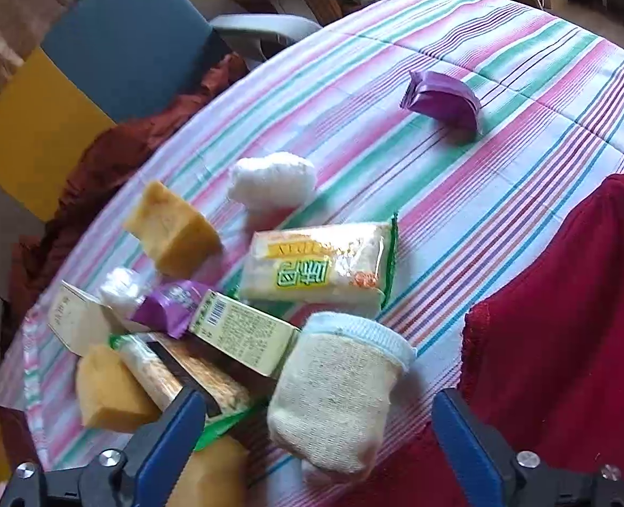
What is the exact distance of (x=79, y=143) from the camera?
0.713 m

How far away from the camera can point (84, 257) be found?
0.377 meters

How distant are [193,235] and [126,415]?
0.138 m

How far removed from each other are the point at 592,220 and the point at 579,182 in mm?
49

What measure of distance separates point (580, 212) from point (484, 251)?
0.214ft

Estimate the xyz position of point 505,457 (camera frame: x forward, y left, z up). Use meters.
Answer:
(0.062, -0.051, -0.051)

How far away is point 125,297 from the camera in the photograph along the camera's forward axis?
0.245m

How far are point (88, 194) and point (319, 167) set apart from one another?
0.441 metres

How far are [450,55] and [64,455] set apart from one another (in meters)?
0.589

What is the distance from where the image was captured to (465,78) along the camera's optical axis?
24.7cm

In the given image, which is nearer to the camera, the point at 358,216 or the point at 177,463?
the point at 177,463

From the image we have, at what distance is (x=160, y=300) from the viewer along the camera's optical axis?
20.2 centimetres

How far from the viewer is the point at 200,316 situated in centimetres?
19.3

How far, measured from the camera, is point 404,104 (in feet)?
0.719

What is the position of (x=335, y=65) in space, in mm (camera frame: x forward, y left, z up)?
(331, -25, 217)

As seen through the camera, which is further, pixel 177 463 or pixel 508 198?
pixel 508 198

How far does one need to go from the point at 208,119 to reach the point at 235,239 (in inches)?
8.56

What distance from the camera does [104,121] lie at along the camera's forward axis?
72.3 centimetres

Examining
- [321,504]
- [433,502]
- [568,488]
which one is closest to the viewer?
[568,488]

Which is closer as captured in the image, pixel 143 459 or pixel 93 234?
pixel 143 459

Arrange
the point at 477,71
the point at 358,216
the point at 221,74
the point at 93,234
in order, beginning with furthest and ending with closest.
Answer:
the point at 221,74 > the point at 93,234 > the point at 477,71 > the point at 358,216

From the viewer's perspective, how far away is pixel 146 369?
0.166m

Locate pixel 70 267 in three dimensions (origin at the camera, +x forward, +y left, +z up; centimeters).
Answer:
(38.9, 35.7, -0.8)
